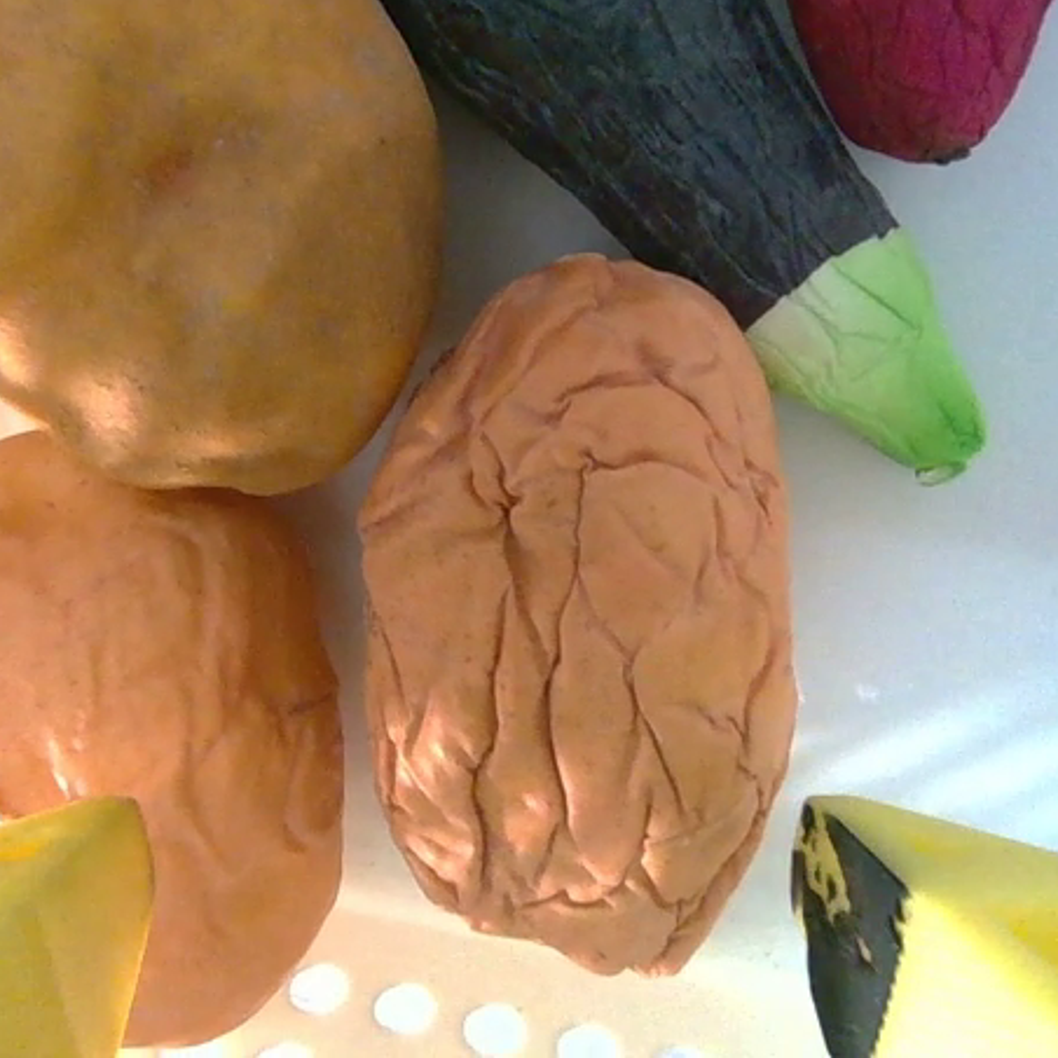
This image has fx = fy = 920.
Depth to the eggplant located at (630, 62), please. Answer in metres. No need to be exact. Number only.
0.09
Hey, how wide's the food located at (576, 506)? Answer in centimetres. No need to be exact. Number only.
4
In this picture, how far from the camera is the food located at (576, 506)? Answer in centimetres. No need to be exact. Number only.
9
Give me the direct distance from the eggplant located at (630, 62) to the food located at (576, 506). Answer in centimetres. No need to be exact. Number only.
4
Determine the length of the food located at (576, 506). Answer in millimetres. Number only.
77
